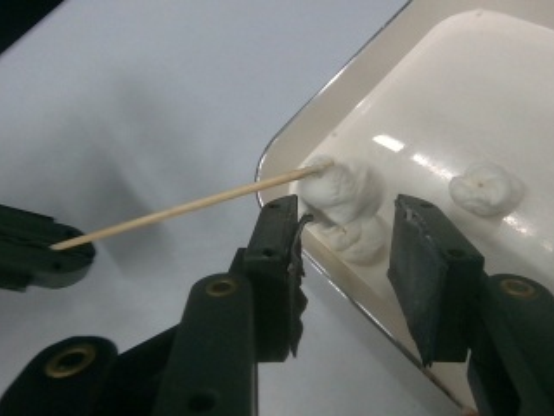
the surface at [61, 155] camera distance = 10.1 inches.
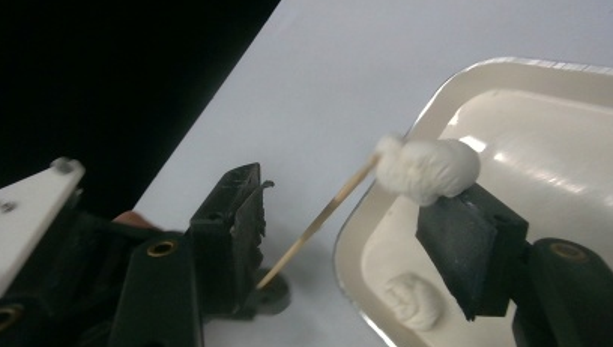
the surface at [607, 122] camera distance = 5.6 inches.
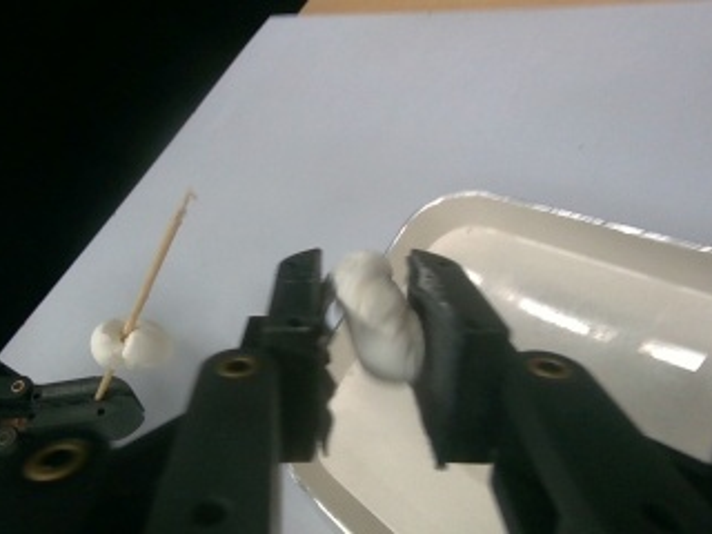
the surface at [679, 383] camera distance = 6.7 inches.
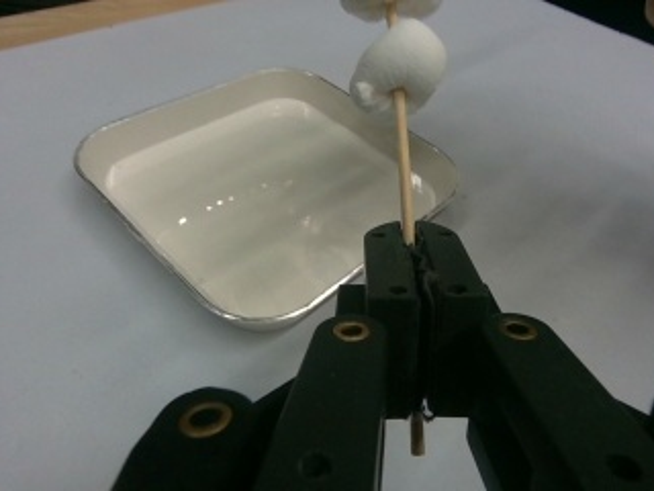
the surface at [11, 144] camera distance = 9.7 inches.
